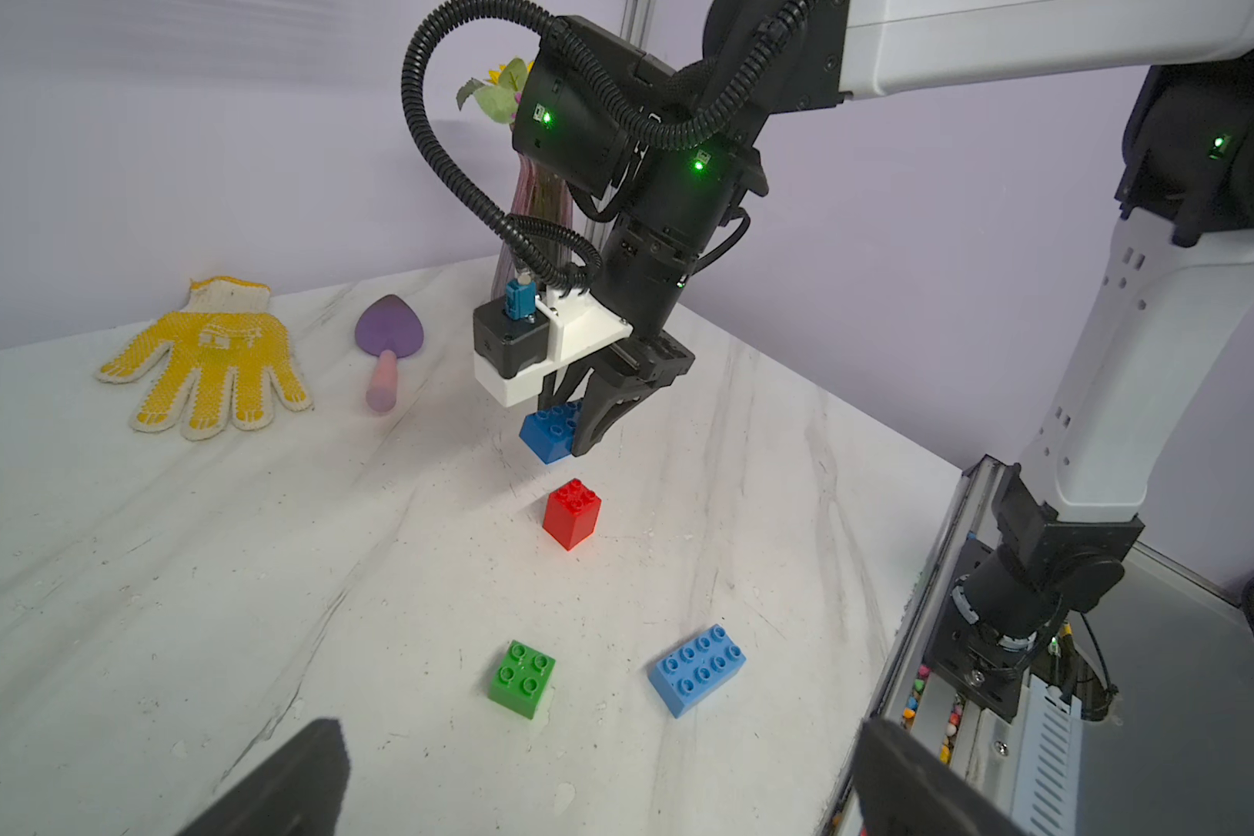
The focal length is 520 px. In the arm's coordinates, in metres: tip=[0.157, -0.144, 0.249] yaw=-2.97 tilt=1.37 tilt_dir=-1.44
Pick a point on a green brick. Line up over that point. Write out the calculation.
Green brick: pixel (524, 671)
Going straight down, the gripper lands: below the picture
Offset right in the picture ≈ -0.008 m
Offset up in the picture ≈ 0.135 m
Picture right, in the arm's axes = (cos(yaw), sin(yaw)) = (cos(-2.97), sin(-2.97)) = (-0.985, -0.171)
Picture up, in the arm's axes = (-sin(yaw), cos(yaw)) = (0.171, -0.985)
Move = offset right × picture right + offset up × picture up = -0.008 × (-0.985, -0.171) + 0.135 × (0.171, -0.985) = (0.031, -0.132) m
Goal = tip + move = (0.157, -0.144) + (0.031, -0.132) = (0.188, -0.276) m
Length of the move = √(0.031² + (-0.132)²) = 0.136 m
Lined up before the move (within 0.02 m)? 0.136 ≥ 0.02, so no
